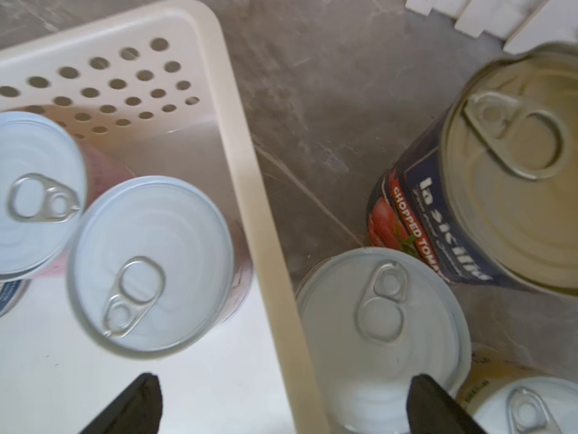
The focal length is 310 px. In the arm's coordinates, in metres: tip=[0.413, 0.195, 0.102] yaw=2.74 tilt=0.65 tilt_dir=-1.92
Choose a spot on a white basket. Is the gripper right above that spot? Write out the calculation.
White basket: pixel (167, 123)
Going straight down, the gripper lands at: (282, 375)
Error right in the picture ≈ -0.080 m
Error up in the picture ≈ 0.125 m
Picture right, in the arm's axes = (cos(yaw), sin(yaw)) = (cos(2.74), sin(2.74)) = (-0.920, 0.391)
Picture up, in the arm's axes = (-sin(yaw), cos(yaw)) = (-0.391, -0.920)
Move = error right * picture right + error up * picture up = -0.080 * (-0.920, 0.391) + 0.125 * (-0.391, -0.920) = (0.025, -0.146) m
Goal = tip + move = (0.413, 0.195) + (0.025, -0.146) = (0.438, 0.049) m
Distance to move = sqrt(0.025^2 + (-0.146)^2) = 0.148 m
Lined up (within 0.02 m)? 0.148 >= 0.02, so no
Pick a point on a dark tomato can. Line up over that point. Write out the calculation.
Dark tomato can: pixel (543, 190)
Going straight down, the gripper lands at: (282, 375)
Error right in the picture ≈ 0.079 m
Error up in the picture ≈ 0.056 m
Picture right, in the arm's axes = (cos(yaw), sin(yaw)) = (cos(2.74), sin(2.74)) = (-0.920, 0.391)
Picture up, in the arm's axes = (-sin(yaw), cos(yaw)) = (-0.391, -0.920)
Move = error right * picture right + error up * picture up = 0.079 * (-0.920, 0.391) + 0.056 * (-0.391, -0.920) = (-0.095, -0.021) m
Goal = tip + move = (0.413, 0.195) + (-0.095, -0.021) = (0.318, 0.174) m
Distance to move = sqrt((-0.095)^2 + (-0.021)^2) = 0.097 m
Already lined up (within 0.02 m)? 0.097 >= 0.02, so no
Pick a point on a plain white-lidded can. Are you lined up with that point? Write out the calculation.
Plain white-lidded can: pixel (381, 312)
Going straight down, the gripper lands at: (282, 375)
Error right in the picture ≈ 0.041 m
Error up in the picture ≈ 0.019 m
Picture right, in the arm's axes = (cos(yaw), sin(yaw)) = (cos(2.74), sin(2.74)) = (-0.920, 0.391)
Picture up, in the arm's axes = (-sin(yaw), cos(yaw)) = (-0.391, -0.920)
Move = error right * picture right + error up * picture up = 0.041 * (-0.920, 0.391) + 0.019 * (-0.391, -0.920) = (-0.045, -0.001) m
Goal = tip + move = (0.413, 0.195) + (-0.045, -0.001) = (0.368, 0.194) m
Distance to move = sqrt((-0.045)^2 + (-0.001)^2) = 0.045 m
Lined up (within 0.02 m)? 0.045 >= 0.02, so no
